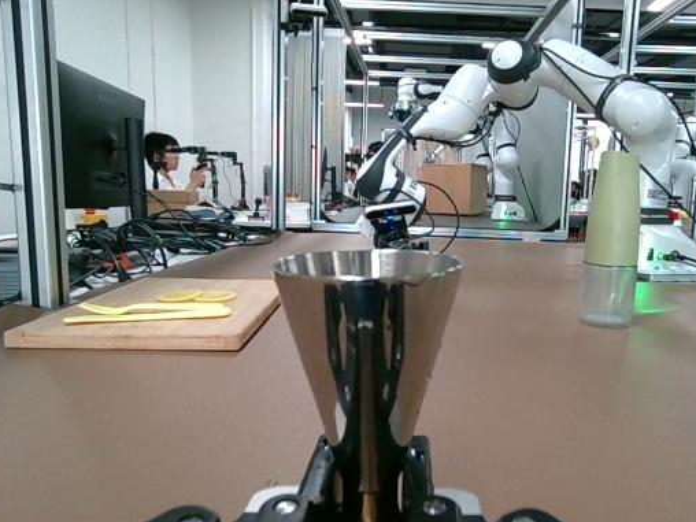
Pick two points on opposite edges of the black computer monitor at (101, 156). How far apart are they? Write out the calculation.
Actual size ≈ 31.3 cm
Endpoints: (101, 81), (101, 207)
Size in pixels = 207 - 81 = 126 px
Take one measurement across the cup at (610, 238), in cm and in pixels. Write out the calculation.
Actual size ≈ 6.4 cm
Endpoints: (587, 237), (637, 241)
Size in pixels = √((637 - 587)² + (241 - 237)²) = 50 px
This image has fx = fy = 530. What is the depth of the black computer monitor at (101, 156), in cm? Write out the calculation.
Distance from the camera = focal length × actual size / size in pixels = 530 × 31.3 / 126 = 131.7 cm
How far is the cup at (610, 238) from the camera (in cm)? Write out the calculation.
Distance from the camera = focal length × actual size / size in pixels = 530 × 6.4 / 50 = 67.8 cm
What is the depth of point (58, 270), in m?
0.68
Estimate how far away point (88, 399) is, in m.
0.43
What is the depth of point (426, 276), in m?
0.12
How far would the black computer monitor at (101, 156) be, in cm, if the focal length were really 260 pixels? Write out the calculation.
Distance from the camera = focal length × actual size / size in pixels = 260 × 31.3 / 126 = 64.6 cm
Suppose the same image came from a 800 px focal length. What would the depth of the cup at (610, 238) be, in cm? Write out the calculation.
Distance from the camera = focal length × actual size / size in pixels = 800 × 6.4 / 50 = 102.4 cm
